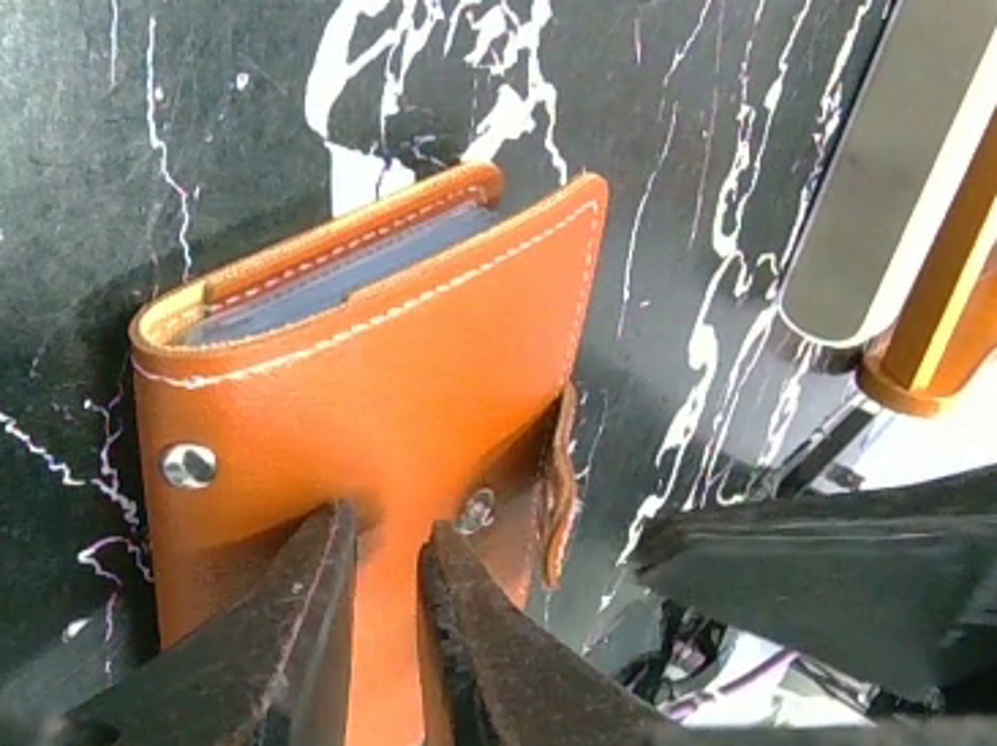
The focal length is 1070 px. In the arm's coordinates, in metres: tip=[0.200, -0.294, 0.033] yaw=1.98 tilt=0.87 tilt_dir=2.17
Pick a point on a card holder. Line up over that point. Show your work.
Card holder: at (415, 401)
Where the gripper would land: (368, 525)
Offset right in the image ≈ 0.008 m
Offset up in the image ≈ 0.017 m
Image right, in the arm's axes = (cos(yaw), sin(yaw)) = (cos(1.98), sin(1.98)) = (-0.398, 0.917)
Image up, in the arm's axes = (-sin(yaw), cos(yaw)) = (-0.917, -0.398)
Move = offset right * image right + offset up * image up = 0.008 * (-0.398, 0.917) + 0.017 * (-0.917, -0.398) = (-0.019, 0.001) m
Goal = tip + move = (0.200, -0.294) + (-0.019, 0.001) = (0.181, -0.293) m
Length of the move = sqrt((-0.019)^2 + 0.001^2) = 0.019 m
Lined up already (within 0.02 m)? 0.019 < 0.02, so yes
